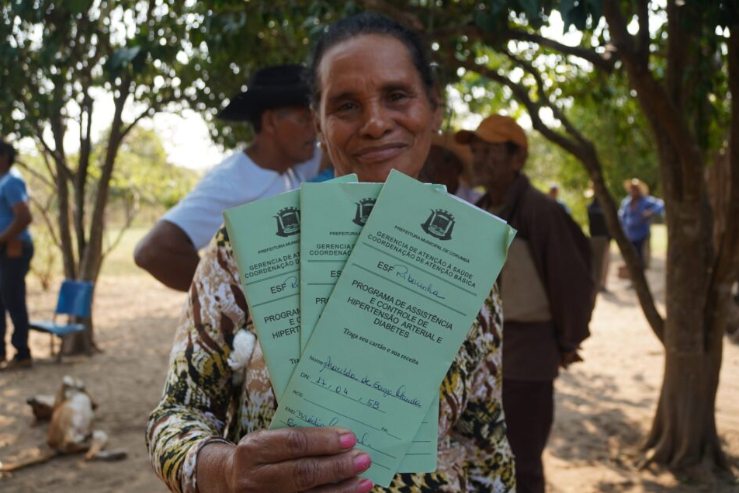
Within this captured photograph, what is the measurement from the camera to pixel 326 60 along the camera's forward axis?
135 centimetres

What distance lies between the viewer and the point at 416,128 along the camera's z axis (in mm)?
1345

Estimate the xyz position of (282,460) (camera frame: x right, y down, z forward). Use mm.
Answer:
(-117, 285, 888)

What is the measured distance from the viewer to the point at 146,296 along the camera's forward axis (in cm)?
1397

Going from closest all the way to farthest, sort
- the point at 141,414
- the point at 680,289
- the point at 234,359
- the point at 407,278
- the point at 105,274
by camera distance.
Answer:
the point at 407,278, the point at 234,359, the point at 680,289, the point at 141,414, the point at 105,274

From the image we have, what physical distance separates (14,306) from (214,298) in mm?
6965

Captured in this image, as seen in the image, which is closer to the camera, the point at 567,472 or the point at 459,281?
the point at 459,281

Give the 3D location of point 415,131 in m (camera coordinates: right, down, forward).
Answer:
(0.09, -0.23, 1.35)

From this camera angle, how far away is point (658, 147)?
4.11 metres

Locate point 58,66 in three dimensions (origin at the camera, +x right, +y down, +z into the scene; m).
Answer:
(-3.27, -1.90, 7.06)

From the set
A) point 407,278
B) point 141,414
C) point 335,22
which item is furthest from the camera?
point 141,414

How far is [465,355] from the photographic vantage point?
1363 mm

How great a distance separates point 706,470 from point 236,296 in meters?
4.32

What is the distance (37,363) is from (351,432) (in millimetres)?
7946

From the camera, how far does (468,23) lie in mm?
3906

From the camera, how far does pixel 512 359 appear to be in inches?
136

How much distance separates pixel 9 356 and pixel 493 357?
8313 mm

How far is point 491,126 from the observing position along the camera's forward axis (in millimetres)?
3946

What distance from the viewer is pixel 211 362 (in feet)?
3.86

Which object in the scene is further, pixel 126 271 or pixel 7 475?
pixel 126 271

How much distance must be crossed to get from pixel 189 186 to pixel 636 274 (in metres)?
20.5

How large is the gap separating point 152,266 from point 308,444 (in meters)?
1.72

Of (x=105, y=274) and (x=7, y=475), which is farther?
(x=105, y=274)
